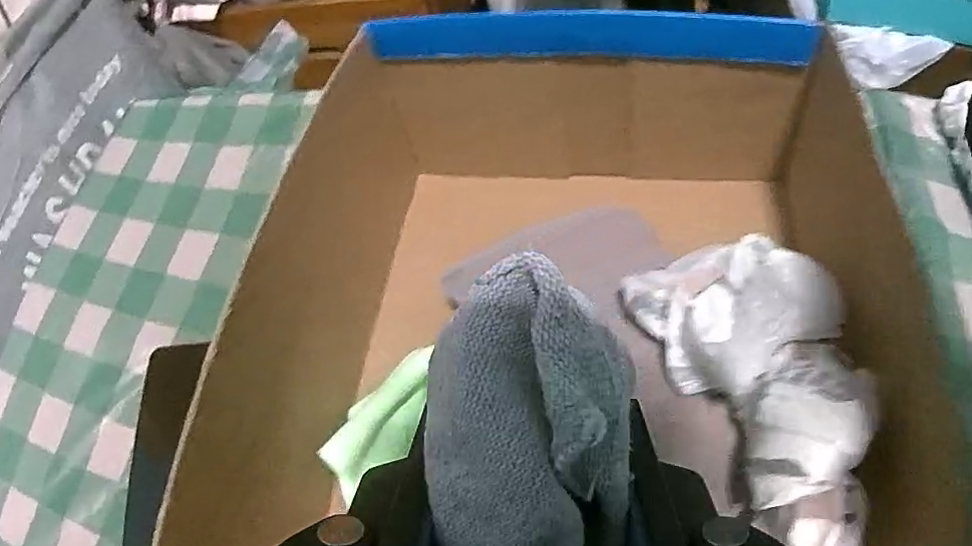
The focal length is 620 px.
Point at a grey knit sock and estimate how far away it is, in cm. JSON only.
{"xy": [522, 434], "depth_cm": 8.1}
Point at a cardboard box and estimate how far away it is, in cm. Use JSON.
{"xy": [592, 143], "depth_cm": 33.0}
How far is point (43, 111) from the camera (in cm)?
37.1
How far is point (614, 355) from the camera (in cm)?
9.0
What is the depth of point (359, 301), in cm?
29.6
